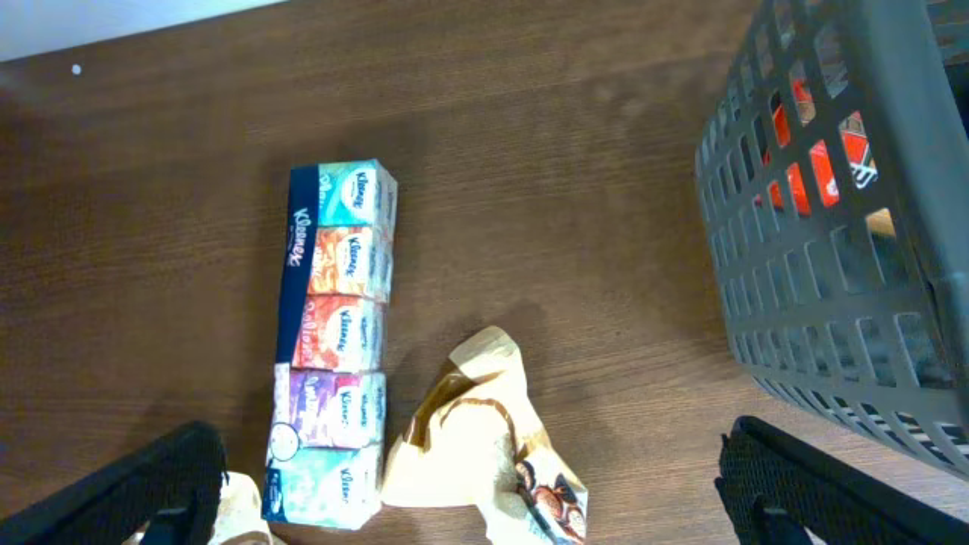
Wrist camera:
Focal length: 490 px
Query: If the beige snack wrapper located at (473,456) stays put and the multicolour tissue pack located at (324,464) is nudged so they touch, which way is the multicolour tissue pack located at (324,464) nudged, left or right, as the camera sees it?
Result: right
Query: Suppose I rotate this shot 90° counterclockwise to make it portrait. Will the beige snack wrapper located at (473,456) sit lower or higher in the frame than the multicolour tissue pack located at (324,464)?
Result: higher
